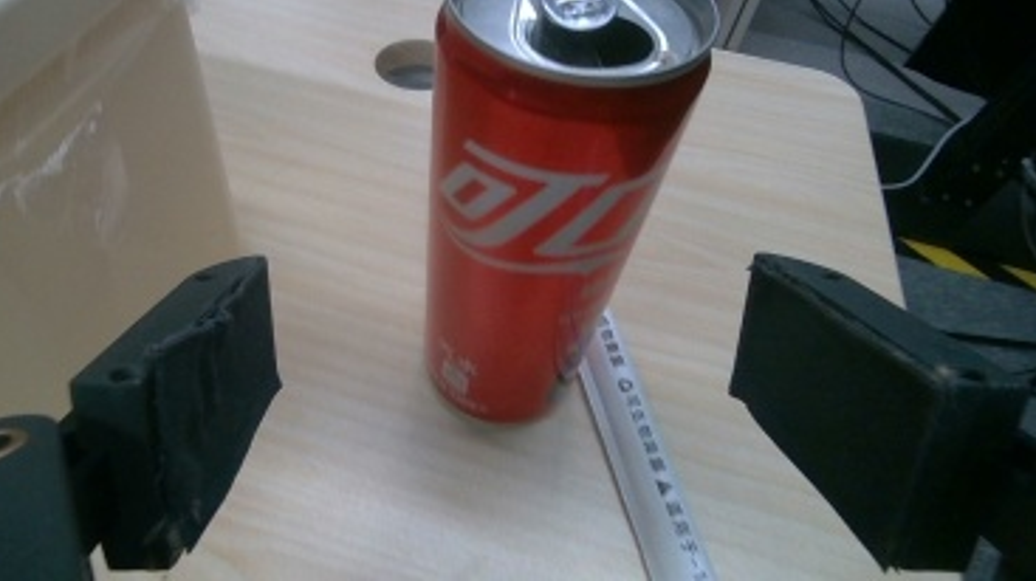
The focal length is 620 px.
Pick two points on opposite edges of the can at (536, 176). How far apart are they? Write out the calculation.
Real size ≈ 4.9 cm
Endpoints: (433, 150), (647, 204)
Apparent size = √((647 − 433)² + (204 − 150)²) = 221 px
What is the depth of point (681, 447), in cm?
21.7
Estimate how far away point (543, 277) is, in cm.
14.9
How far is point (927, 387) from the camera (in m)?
0.064
